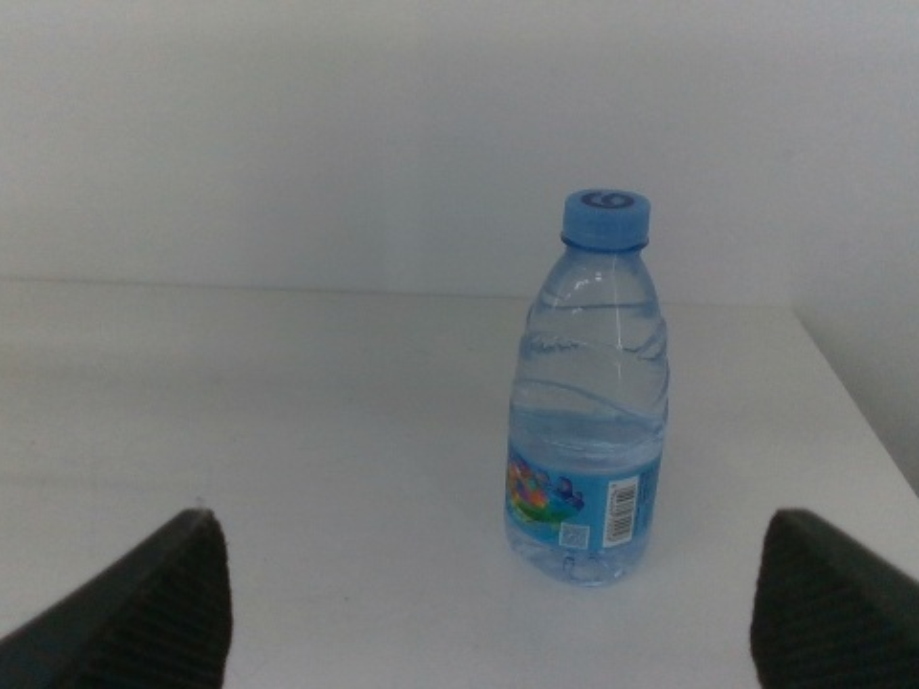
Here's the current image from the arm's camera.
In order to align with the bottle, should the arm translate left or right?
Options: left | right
right
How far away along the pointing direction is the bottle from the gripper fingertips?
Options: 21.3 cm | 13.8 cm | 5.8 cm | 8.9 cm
21.3 cm
